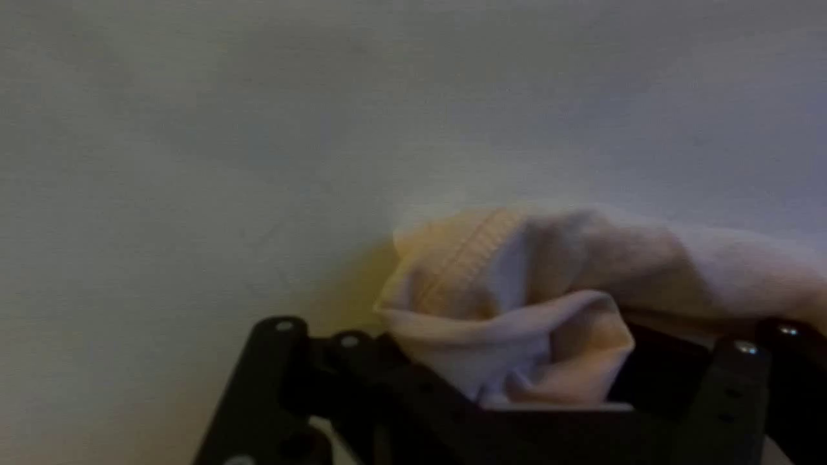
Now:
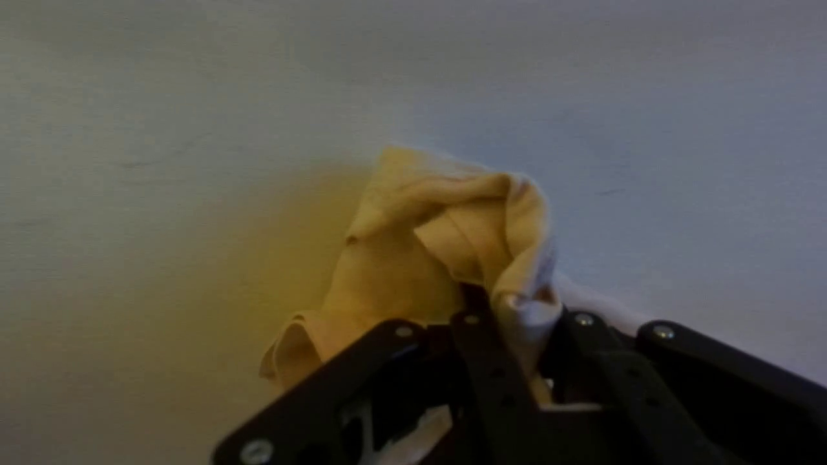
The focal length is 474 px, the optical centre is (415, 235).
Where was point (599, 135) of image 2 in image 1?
out of view
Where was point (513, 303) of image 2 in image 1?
moved
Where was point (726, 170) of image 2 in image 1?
out of view
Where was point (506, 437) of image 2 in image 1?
on the gripper
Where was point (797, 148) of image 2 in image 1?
out of view
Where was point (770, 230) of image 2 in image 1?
out of view
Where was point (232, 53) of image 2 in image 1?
[741, 109]
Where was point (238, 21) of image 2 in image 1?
[756, 65]
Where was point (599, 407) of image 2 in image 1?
on the gripper
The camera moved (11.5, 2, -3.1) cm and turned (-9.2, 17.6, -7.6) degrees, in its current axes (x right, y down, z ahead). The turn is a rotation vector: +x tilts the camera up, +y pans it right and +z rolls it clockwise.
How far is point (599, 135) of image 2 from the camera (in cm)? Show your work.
Same point in image 1: out of view, so can't triangulate
Depth by eye ≈ 21.2 cm
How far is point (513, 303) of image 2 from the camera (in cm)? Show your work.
Same point in image 1: it moved, so can't triangulate
Depth by eye ≈ 12.6 cm
